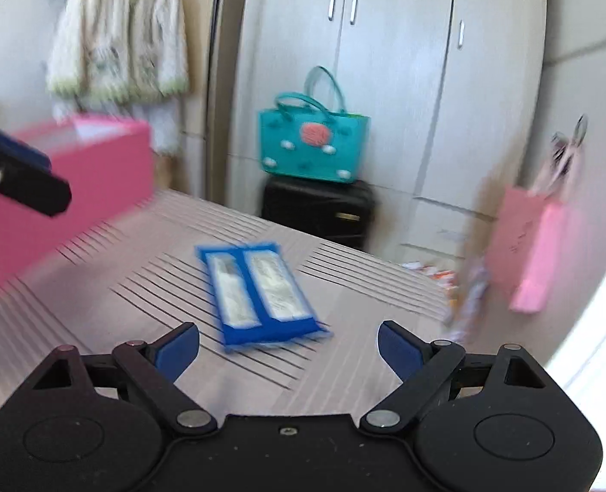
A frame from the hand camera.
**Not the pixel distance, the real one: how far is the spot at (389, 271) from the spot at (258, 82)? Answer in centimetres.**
Approximately 93.3 centimetres.

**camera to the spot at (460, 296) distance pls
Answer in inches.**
Approximately 41.0 inches.

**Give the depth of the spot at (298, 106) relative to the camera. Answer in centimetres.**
Approximately 97.8 centimetres.

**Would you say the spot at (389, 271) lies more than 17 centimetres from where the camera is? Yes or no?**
Yes.

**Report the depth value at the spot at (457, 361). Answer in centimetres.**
Approximately 7.8 centimetres.

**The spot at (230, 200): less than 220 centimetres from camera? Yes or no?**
Yes.

